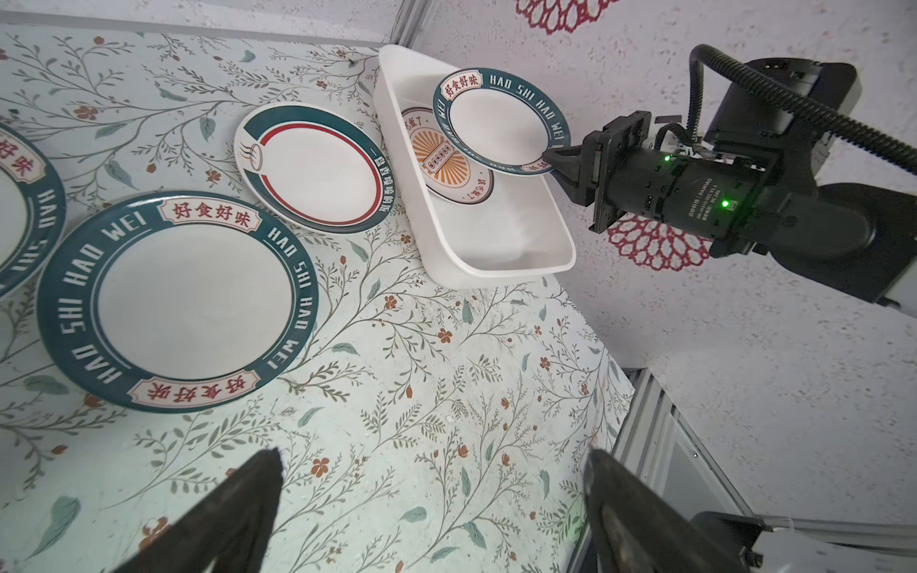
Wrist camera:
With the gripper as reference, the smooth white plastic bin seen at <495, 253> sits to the right.
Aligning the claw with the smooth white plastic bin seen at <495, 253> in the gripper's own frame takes 89mm right and 91mm down.
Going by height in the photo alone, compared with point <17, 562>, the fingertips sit higher.
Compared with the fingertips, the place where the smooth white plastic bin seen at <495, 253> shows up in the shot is higher.
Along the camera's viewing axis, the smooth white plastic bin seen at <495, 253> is 479mm out.
